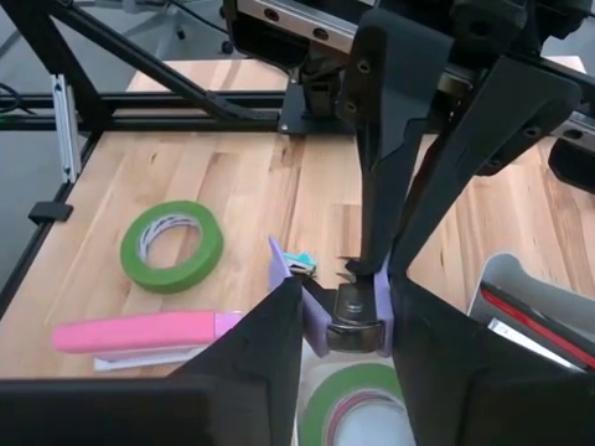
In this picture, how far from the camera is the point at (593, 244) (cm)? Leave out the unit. 44.9
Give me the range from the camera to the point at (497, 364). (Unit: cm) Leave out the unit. 6.0
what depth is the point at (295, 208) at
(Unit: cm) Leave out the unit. 53.0
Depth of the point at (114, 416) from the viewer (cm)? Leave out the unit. 3.6
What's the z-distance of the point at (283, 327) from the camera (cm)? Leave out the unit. 7.4
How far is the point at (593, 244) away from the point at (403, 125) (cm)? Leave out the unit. 44.9
